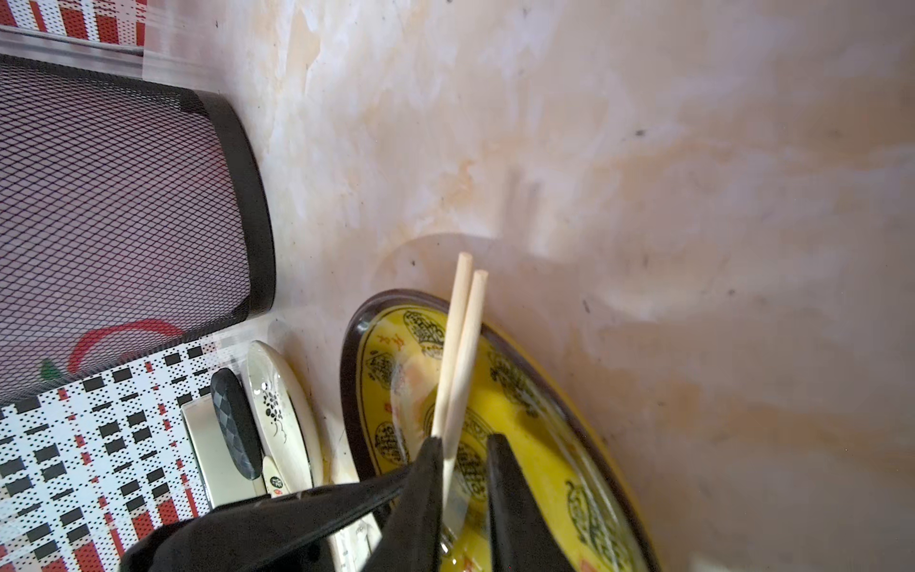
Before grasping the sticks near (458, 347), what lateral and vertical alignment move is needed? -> 0.001 metres left, 0.027 metres up
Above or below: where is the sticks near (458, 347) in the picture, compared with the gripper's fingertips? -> above
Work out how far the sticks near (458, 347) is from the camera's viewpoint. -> about 0.098 metres
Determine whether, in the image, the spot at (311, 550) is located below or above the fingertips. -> below
